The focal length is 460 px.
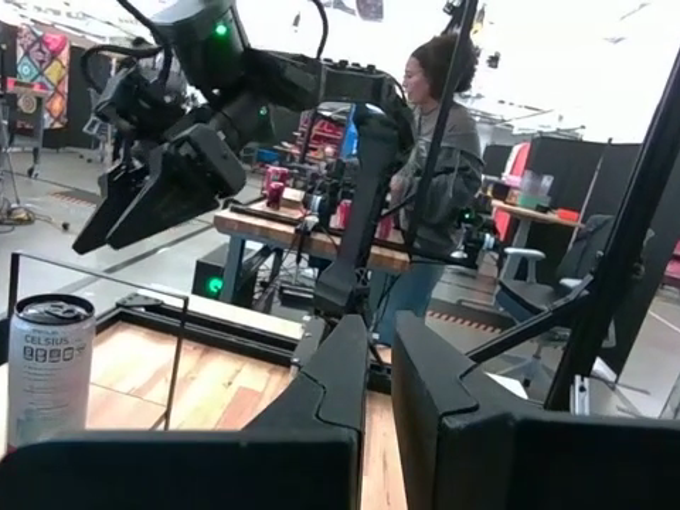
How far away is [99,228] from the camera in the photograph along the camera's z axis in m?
0.395

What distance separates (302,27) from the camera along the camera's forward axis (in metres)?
4.839

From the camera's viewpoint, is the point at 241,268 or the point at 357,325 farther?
the point at 241,268

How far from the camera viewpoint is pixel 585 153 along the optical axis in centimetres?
430.7

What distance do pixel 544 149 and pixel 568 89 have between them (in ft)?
2.576

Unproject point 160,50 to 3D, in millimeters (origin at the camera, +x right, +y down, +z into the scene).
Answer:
(-148, -169, 373)

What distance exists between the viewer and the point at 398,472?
0.567 meters

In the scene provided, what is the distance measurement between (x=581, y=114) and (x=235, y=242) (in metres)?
4.226

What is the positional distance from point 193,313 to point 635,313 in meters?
2.996

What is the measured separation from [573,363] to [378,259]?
3.552 feet

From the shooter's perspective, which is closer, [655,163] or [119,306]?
[655,163]

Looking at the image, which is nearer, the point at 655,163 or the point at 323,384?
the point at 323,384

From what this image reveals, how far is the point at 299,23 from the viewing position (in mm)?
4820

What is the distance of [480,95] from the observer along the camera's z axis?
4950mm

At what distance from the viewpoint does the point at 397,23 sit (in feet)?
15.790

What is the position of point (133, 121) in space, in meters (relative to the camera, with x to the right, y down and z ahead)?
(-0.171, -0.111, 0.373)

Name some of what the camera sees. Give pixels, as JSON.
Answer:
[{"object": "person", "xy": [458, 145]}]

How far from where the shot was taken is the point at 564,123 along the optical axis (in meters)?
4.741
